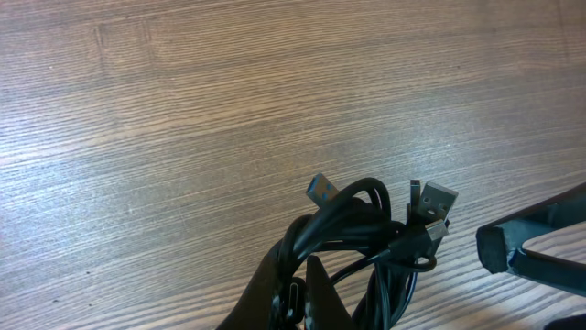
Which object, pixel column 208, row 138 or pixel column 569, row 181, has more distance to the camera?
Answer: pixel column 569, row 181
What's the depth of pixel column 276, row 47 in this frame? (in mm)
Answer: 263
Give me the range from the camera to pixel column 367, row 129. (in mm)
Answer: 276
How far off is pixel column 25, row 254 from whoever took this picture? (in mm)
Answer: 210
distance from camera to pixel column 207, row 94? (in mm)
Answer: 246
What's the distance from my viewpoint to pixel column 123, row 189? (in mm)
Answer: 227
